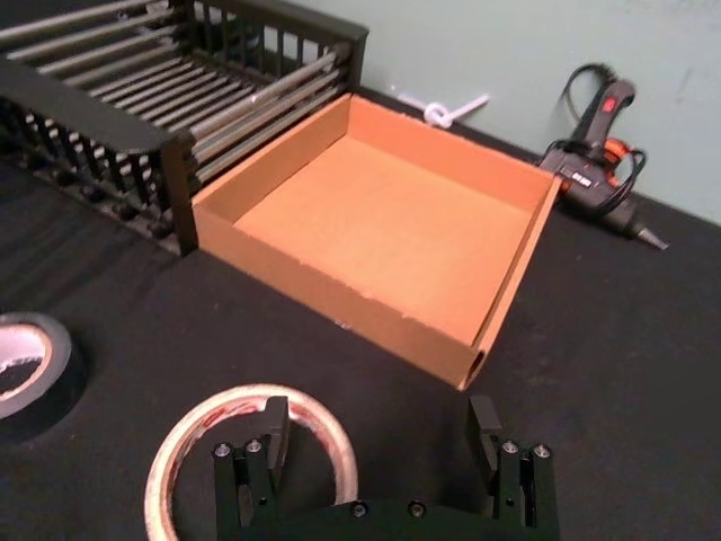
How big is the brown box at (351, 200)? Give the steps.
Actual size ≈ 20.1 cm
Opposite edges: (258, 151), (516, 287)
Size in pixels = √((516 - 258)² + (287 - 151)²) = 292 px
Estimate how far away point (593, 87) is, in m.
0.394
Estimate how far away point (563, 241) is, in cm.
36.0
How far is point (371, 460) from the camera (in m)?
0.219
